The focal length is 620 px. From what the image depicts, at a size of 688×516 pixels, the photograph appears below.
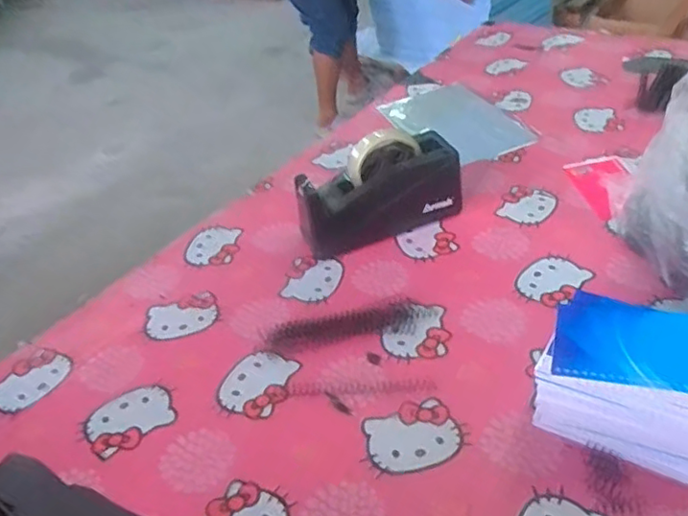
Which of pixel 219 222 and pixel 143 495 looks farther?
pixel 219 222

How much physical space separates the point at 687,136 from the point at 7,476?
29.05 inches

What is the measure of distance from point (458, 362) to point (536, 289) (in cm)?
13.9

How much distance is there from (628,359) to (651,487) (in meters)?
0.109

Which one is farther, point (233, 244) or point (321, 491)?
point (233, 244)

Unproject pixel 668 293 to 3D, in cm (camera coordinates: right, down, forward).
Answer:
(34.3, 3.7, 62.6)

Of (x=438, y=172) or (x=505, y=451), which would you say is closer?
(x=505, y=451)

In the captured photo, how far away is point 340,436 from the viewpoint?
0.558 meters

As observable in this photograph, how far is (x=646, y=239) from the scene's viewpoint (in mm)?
655

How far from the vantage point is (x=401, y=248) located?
29.98 inches

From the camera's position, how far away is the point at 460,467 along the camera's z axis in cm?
51.6

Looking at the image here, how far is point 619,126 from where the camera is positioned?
3.029 ft

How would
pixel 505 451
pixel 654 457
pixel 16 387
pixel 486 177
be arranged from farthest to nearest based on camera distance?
pixel 486 177 > pixel 16 387 > pixel 505 451 > pixel 654 457

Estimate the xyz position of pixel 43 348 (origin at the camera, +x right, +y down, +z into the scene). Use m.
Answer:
(-0.328, 0.100, 0.714)

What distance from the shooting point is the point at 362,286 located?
0.722m

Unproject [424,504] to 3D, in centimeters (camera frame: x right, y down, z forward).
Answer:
(6.5, 19.8, 49.5)

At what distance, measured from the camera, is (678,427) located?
436 millimetres

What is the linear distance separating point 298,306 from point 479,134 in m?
0.431

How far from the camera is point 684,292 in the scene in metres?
0.614

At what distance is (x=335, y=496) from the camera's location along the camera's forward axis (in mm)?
515

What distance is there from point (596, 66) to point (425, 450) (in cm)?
86.0

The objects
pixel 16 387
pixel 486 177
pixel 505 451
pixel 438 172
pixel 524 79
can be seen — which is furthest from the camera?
pixel 524 79

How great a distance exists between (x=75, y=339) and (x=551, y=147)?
0.692 metres
